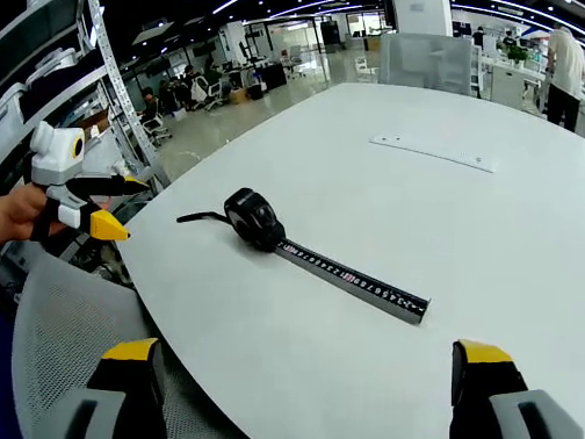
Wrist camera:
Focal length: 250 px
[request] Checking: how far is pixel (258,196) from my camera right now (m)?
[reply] Maybe 0.349 m.
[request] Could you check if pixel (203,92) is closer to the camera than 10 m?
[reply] yes
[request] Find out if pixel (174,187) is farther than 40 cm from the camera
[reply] yes
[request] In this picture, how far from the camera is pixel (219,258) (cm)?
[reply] Maybe 38.5 cm.
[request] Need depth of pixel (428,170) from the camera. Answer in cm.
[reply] 42.6 cm or so.
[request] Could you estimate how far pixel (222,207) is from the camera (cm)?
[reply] I'd say 49.4 cm.
